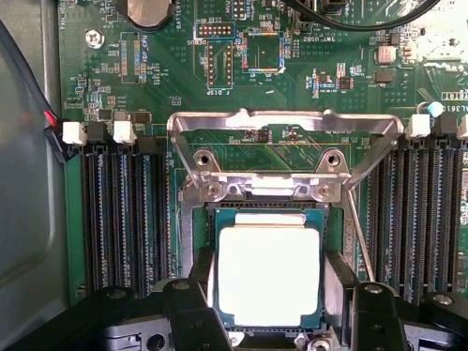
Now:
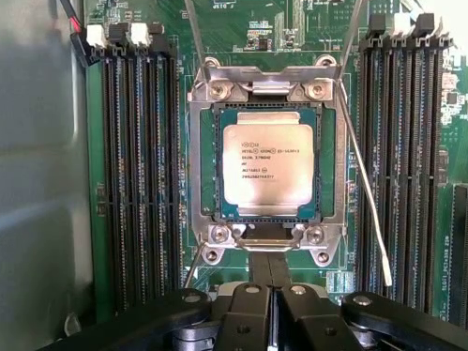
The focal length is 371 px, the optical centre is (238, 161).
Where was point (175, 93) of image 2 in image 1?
[165, 190]
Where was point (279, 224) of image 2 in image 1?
[280, 334]
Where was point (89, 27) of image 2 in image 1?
[65, 125]
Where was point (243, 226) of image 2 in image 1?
[241, 335]
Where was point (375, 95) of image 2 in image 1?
[388, 193]
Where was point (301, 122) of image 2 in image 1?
[307, 225]
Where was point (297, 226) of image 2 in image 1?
[301, 336]
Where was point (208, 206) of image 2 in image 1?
hidden
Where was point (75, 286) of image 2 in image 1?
out of view
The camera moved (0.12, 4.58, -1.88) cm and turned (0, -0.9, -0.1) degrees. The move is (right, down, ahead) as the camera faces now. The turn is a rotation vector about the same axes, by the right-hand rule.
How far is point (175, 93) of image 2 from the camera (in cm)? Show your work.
In image 1: (165, 190)
Lens distortion: small
Corrected for the turn = (165, 190) rotated by (0, 0.9, 0.1) degrees = (171, 190)
Parallax in y = 190 - 93 = 97 px
Pixels from centre = 190 - 161 = 29 px
Depth = (focal length · move down - pixels from centre · move ahead) / parallax = (371 · 4.58 - 29 · (-1.88)) / 97 = (1699.18 - (-54.52)) / 97 = 1753.7 / 97 = 18.1 cm
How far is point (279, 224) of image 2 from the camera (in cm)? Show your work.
In image 1: (280, 334)
Lens distortion: small
Corrected for the turn = (280, 334) rotated by (0, 0.9, 0.1) degrees = (286, 334)
Parallax in y = 334 - 224 = 110 px
Pixels from centre = 334 - 161 = 173 px
Depth = (focal length · move down - pixels from centre · move ahead) / parallax = (371 · 4.58 - 173 · (-1.88)) / 110 = (1699.18 - (-325.24)) / 110 = 2024.42 / 110 = 18.4 cm
